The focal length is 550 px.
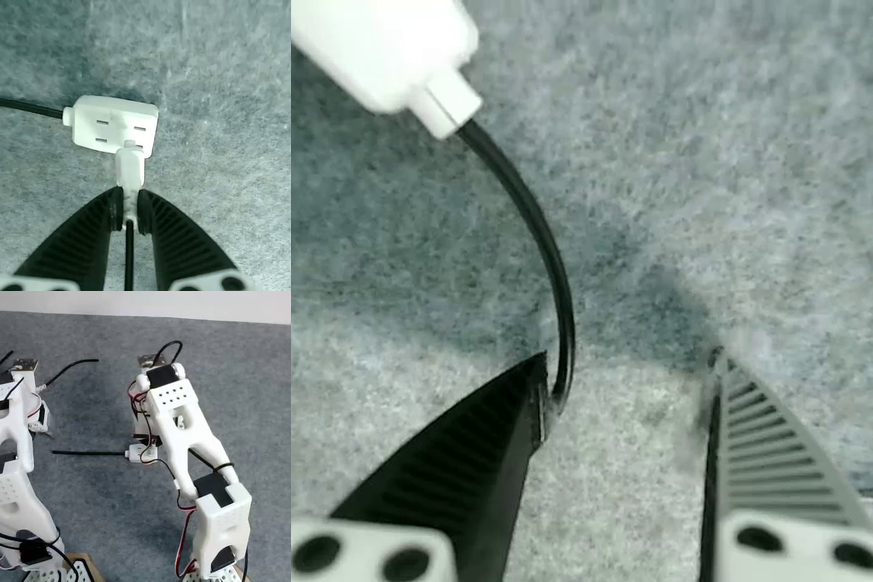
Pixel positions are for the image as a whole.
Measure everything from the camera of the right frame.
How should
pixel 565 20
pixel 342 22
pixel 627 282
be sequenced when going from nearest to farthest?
pixel 342 22, pixel 565 20, pixel 627 282

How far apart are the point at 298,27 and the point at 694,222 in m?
0.073

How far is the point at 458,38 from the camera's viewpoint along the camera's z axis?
8.0 cm

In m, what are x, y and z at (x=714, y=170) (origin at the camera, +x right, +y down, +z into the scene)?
(0.025, -0.023, 0.104)

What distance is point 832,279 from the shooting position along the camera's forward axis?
11.3 centimetres

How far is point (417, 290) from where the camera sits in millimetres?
116

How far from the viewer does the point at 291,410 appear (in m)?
0.130

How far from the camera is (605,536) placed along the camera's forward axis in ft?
0.477

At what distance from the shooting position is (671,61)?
9.6 cm

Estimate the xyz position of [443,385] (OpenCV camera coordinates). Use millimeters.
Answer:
(-32, 22, 126)

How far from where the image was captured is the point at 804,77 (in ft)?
0.317

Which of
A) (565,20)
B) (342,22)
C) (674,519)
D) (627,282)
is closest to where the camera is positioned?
(342,22)

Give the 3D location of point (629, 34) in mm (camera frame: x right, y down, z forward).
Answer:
(8, -44, 94)

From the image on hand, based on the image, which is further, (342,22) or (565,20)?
(565,20)

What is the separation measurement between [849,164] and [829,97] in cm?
1.3

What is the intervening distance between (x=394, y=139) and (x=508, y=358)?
51 millimetres

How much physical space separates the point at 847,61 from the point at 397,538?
104 mm

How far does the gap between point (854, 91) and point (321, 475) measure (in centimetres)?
14.6

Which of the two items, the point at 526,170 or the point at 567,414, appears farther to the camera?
the point at 567,414

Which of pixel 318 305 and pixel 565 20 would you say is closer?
pixel 565 20

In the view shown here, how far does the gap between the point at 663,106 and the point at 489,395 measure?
0.211 ft

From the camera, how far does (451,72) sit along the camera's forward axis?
81 millimetres

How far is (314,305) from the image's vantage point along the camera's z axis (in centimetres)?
11.8
